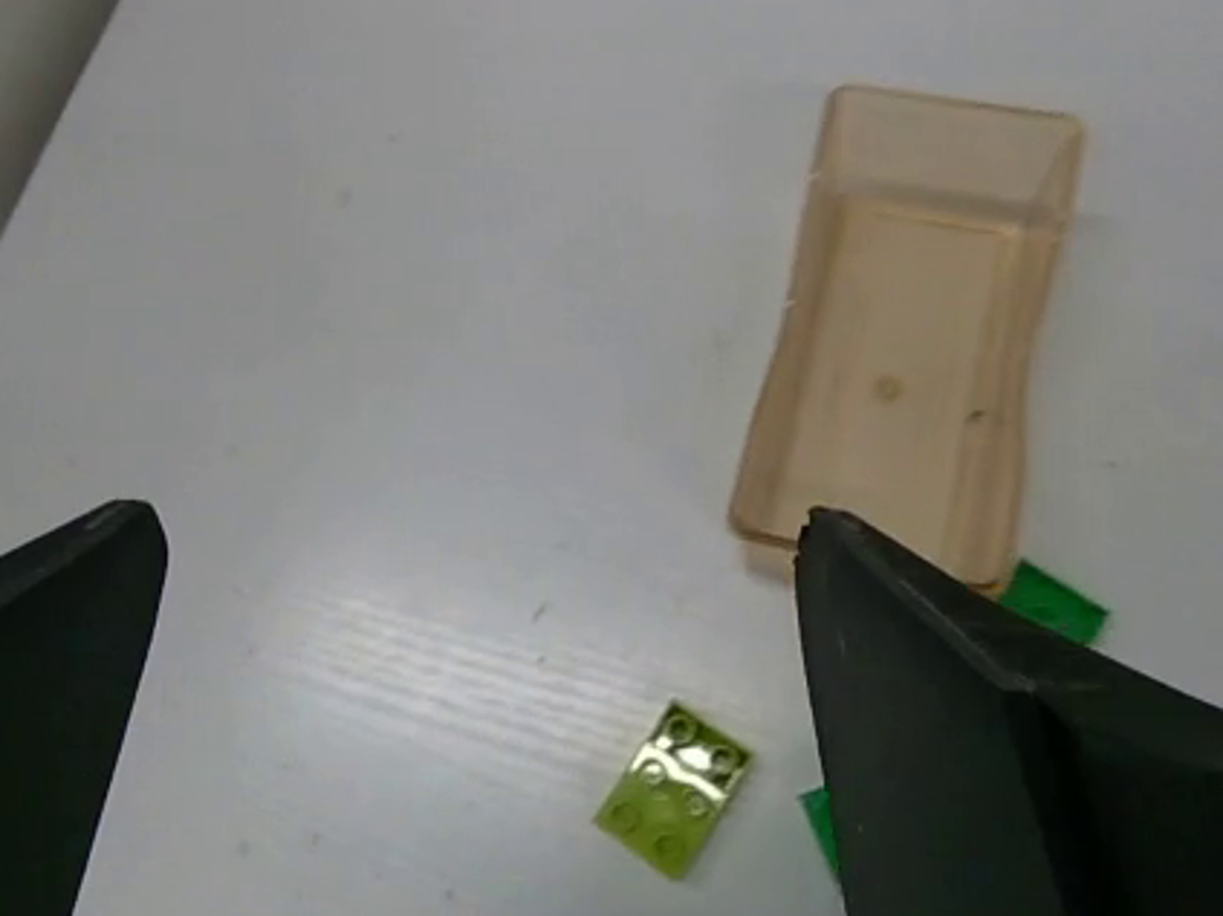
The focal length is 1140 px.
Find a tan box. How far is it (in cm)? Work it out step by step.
Position in the image: (909, 327)
Opposite edges: (785, 312), (1033, 354)
Span in pixels = √((1033 - 785)² + (354 - 312)²) = 252 px
Actual span ≈ 8.8 cm
Distance from the camera = focal length × actual span / span in pixels = 1140 × 8.8 / 252 = 39.8 cm
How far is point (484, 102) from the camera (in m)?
0.484
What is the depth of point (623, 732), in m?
0.386
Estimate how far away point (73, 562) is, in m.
0.123
